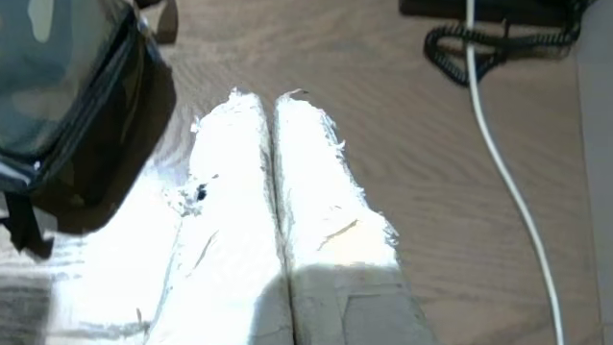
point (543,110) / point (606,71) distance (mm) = 79
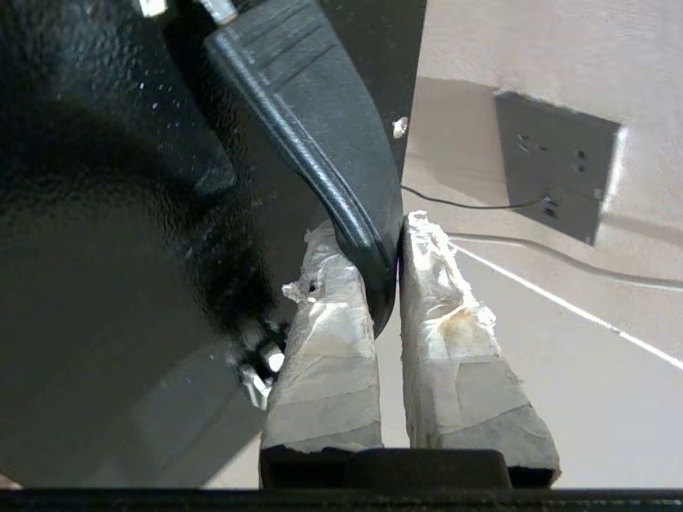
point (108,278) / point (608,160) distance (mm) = 345
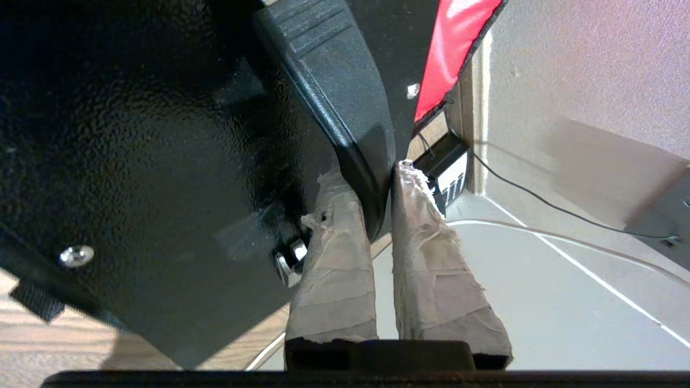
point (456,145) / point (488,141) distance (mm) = 68
